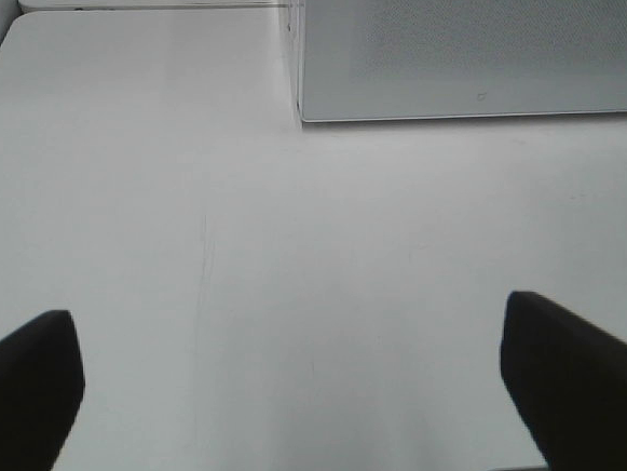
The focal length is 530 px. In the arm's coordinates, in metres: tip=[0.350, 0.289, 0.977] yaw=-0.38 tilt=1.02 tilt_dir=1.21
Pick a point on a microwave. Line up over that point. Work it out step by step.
Microwave: at (389, 45)
Spot straight below the gripper: below the picture
Offset right in the picture ≈ 0.084 m
Offset up in the picture ≈ 0.356 m
Picture right, in the arm's axes = (cos(yaw), sin(yaw)) = (cos(-0.38), sin(-0.38)) = (0.929, -0.371)
Picture up, in the arm's axes = (-sin(yaw), cos(yaw)) = (0.371, 0.929)
Move = offset right × picture right + offset up × picture up = 0.084 × (0.929, -0.371) + 0.356 × (0.371, 0.929) = (0.210, 0.300) m
Target = tip + move = (0.350, 0.289) + (0.210, 0.300) = (0.560, 0.589) m
Length of the move = √(0.210² + 0.300²) = 0.366 m
Lined up before the move (within 0.02 m)? 0.366 ≥ 0.02, so no
